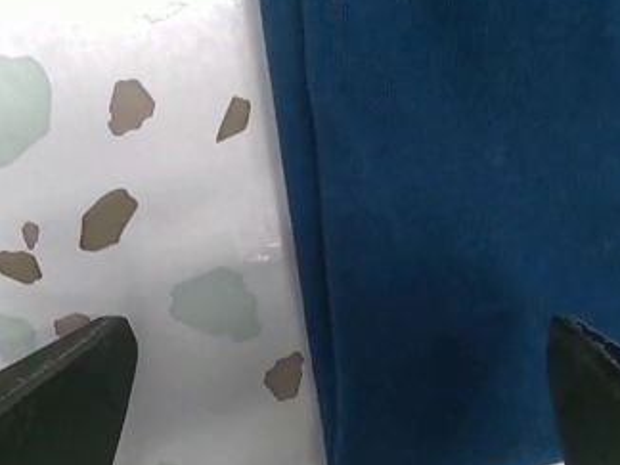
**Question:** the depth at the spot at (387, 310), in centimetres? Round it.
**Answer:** Its depth is about 16 centimetres.

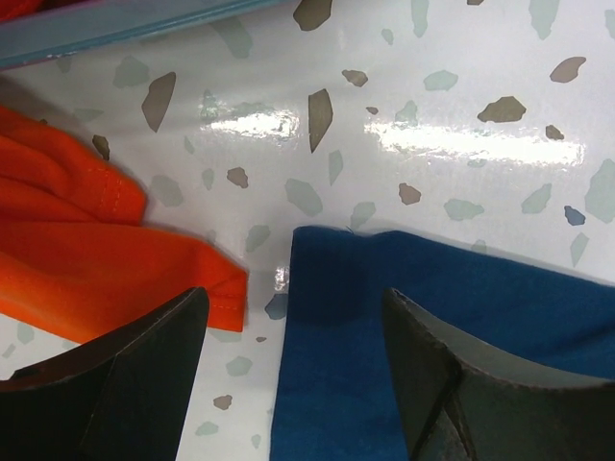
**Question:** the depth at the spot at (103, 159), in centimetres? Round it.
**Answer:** Its depth is about 18 centimetres.

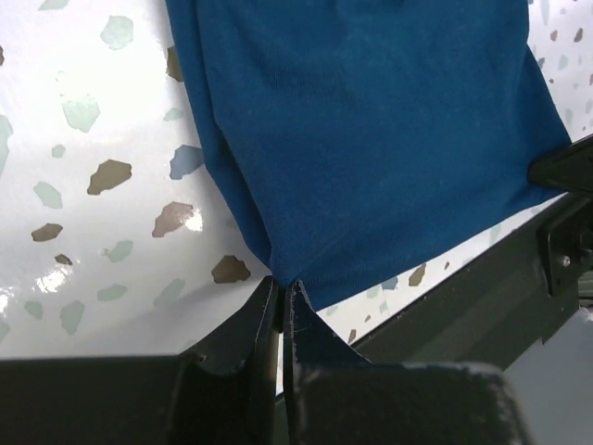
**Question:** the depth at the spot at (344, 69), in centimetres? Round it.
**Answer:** Its depth is about 18 centimetres.

